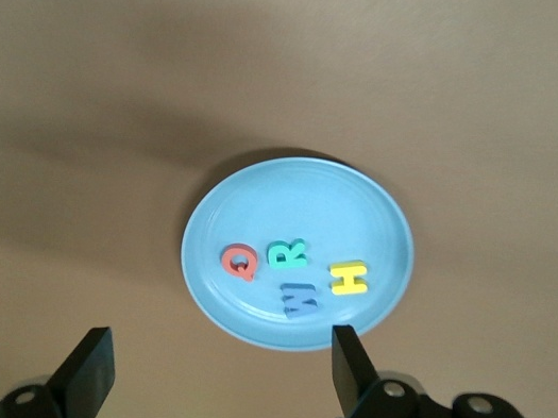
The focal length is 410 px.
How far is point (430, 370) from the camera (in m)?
0.427
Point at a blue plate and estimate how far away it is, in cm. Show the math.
Position in the image: (298, 246)
Edges: (182, 254), (412, 254)
Apparent size = 412 - 182 = 230 px
Physical size ≈ 19.4 cm
Depth = focal length · physical size / apparent size = 410 · 19.4 / 230 = 34.6 cm
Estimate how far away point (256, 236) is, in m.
0.367
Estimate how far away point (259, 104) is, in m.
0.323
